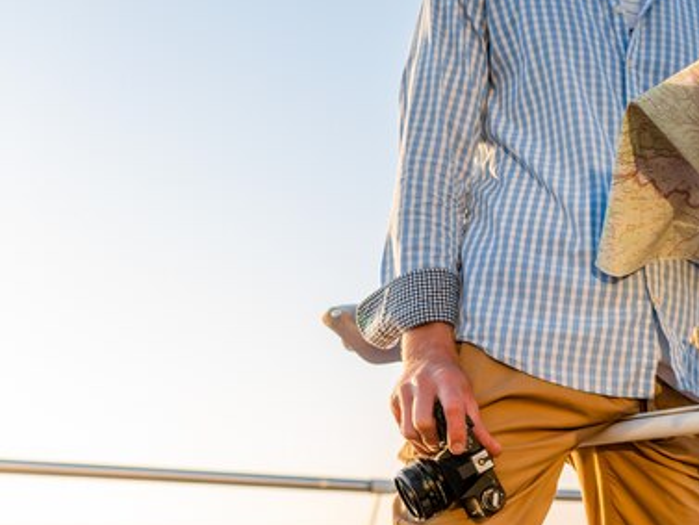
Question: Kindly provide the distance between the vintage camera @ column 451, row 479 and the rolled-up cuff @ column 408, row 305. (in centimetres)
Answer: about 24 cm

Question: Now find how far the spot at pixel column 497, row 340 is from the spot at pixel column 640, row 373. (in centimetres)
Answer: about 21 cm

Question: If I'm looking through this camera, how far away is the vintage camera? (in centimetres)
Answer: about 222 cm

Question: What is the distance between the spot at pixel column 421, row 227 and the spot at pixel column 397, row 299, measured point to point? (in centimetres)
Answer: about 11 cm

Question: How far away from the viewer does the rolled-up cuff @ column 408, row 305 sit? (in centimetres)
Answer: about 228 cm

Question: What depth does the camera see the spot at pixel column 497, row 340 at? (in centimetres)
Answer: about 228 cm

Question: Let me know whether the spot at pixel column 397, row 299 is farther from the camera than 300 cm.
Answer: no

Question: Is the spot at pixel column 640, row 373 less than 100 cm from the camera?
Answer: no

